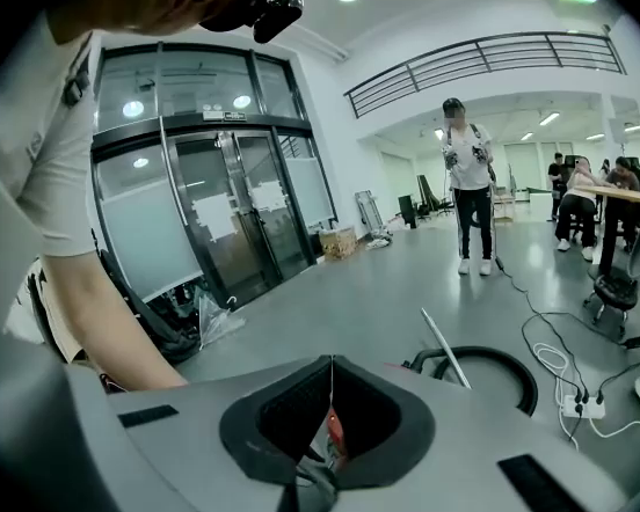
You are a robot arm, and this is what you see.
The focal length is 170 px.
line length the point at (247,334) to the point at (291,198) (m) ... 2.17
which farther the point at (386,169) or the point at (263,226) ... point at (386,169)
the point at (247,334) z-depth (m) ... 1.56
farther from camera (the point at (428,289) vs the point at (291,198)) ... point at (291,198)
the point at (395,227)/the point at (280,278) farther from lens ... point at (395,227)
